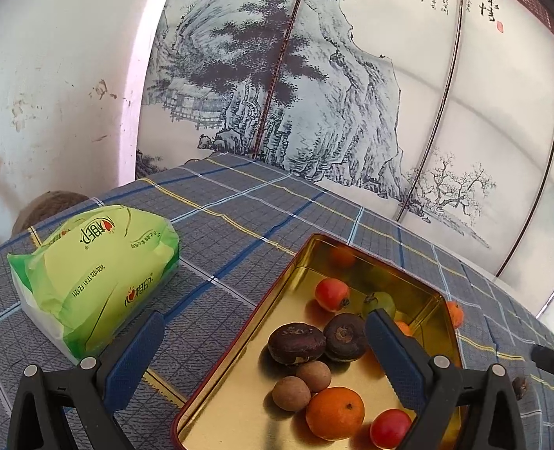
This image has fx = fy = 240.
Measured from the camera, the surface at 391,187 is 66.7 cm away.
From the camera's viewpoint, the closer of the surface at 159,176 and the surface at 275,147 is the surface at 159,176.
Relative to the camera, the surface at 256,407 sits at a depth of 12.3 cm.
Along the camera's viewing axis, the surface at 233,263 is 24.8 cm out.
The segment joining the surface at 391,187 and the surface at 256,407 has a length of 69.4 cm.
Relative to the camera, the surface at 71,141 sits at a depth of 56.3 cm.
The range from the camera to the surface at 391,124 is 59.5 cm.
